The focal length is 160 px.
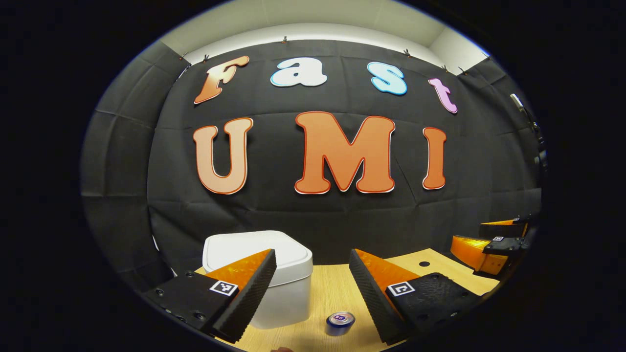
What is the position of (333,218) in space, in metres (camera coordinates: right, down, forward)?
(0.077, 0.161, 0.553)

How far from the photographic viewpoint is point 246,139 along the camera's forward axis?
53.0 cm

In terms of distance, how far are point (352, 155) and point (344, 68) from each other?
477mm

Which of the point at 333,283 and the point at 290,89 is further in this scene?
the point at 290,89

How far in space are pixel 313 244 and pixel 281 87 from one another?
735 millimetres

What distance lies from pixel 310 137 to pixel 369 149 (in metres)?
0.216

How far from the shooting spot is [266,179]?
1.782 feet

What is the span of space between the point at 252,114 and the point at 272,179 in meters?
0.307

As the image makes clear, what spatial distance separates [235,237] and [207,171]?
374 millimetres

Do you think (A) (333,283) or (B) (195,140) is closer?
(A) (333,283)

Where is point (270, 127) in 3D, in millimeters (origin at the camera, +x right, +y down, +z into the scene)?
(-156, -217, 530)

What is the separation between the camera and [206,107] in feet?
1.758

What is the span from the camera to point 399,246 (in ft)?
1.881

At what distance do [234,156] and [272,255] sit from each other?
514 millimetres

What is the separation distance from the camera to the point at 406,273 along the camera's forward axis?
76mm

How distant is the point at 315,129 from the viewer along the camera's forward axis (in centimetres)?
52.2

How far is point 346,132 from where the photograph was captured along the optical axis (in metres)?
0.522

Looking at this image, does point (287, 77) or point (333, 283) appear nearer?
point (333, 283)

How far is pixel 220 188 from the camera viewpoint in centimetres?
54.8

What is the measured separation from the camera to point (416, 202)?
1.770 feet

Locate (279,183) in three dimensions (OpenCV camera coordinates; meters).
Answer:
(-0.117, 0.016, 0.543)
